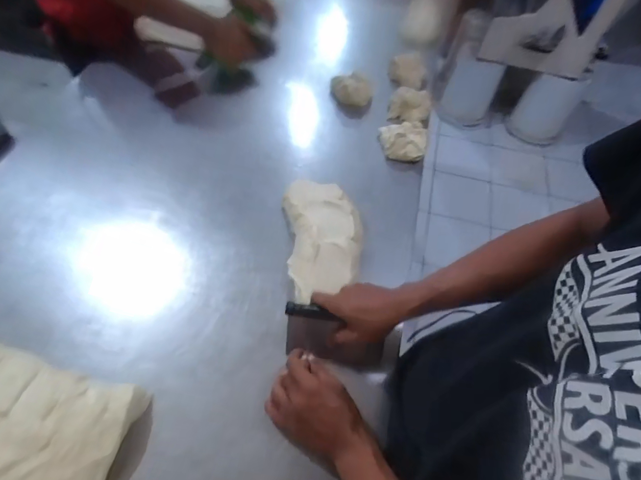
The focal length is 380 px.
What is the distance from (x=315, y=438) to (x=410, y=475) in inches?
5.82

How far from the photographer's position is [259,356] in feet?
1.980

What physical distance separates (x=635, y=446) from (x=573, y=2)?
220.1 cm

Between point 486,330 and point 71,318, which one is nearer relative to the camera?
point 486,330

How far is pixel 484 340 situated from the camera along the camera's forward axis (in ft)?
1.253

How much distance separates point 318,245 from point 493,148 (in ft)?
6.579

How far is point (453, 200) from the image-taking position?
2027 millimetres

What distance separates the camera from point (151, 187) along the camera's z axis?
2.573 ft

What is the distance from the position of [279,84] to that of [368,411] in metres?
0.928

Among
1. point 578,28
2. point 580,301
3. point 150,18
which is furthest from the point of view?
point 578,28

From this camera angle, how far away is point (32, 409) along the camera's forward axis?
18.64 inches

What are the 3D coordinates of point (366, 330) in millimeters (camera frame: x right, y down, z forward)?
(64, 126, 528)

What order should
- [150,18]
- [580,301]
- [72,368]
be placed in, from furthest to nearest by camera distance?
[150,18], [72,368], [580,301]

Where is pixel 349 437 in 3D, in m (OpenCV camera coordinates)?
(0.036, 0.248, 0.475)

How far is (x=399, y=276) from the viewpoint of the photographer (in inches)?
37.85

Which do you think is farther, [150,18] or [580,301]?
[150,18]

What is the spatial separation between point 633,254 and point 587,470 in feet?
0.461

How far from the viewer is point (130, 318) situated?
633 millimetres

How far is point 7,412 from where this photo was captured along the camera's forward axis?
47.1cm

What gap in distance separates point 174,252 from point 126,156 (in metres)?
0.302

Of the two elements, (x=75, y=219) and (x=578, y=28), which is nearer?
(x=75, y=219)

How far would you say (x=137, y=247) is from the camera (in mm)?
708

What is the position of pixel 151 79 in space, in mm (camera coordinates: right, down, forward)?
(-522, -498, 1169)
